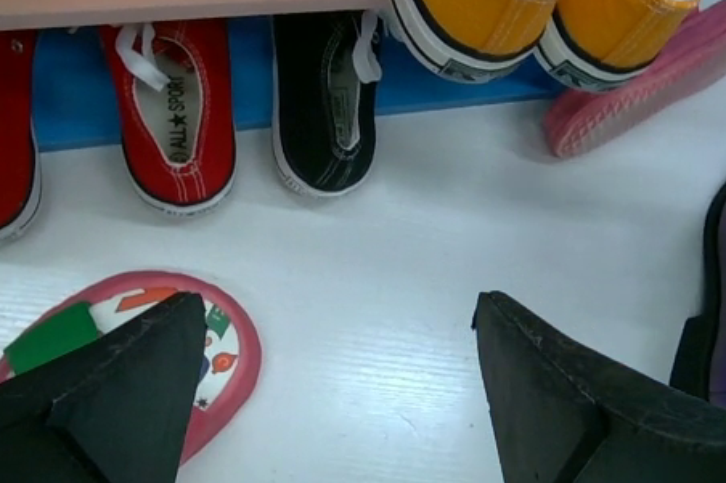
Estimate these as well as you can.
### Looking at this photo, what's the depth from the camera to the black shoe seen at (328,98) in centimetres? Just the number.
35.9

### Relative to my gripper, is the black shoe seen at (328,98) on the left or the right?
left

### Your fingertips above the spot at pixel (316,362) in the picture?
yes

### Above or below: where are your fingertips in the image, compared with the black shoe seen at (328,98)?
below

